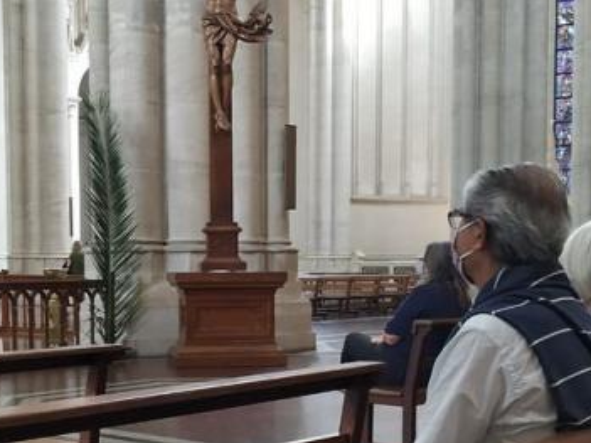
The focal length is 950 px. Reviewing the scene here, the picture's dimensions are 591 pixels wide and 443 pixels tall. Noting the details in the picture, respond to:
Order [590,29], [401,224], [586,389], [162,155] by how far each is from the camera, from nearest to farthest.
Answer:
[586,389], [162,155], [590,29], [401,224]

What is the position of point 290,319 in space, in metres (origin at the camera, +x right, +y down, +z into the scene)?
(-0.06, 1.16, 11.24)

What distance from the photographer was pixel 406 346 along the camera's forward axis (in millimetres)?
5390

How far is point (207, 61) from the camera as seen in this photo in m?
10.0

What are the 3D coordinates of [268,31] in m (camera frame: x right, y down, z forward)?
(-0.26, -1.80, 9.04)

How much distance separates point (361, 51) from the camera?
1238 inches

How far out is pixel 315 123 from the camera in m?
27.3

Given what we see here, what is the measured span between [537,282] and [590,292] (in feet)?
1.62

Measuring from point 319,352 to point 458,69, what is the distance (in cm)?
582

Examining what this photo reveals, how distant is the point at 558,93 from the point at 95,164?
78.1 ft

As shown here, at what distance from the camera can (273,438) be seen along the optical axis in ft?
19.9

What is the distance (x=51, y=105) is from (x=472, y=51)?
25.7 ft

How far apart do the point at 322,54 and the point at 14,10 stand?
11487 millimetres

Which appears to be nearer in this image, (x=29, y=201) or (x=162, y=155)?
(x=162, y=155)

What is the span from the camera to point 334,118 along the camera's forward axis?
27725 mm

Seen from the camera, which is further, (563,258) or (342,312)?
(342,312)

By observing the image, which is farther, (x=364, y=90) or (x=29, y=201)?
(x=364, y=90)

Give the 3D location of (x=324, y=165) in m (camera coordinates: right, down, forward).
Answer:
(0.82, -1.60, 27.53)

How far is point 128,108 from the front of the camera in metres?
10.7

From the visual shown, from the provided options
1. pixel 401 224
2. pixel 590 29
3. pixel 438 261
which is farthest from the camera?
pixel 401 224

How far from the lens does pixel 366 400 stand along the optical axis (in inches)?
140

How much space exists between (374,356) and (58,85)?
44.4 ft

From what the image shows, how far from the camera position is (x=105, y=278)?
10.1 meters
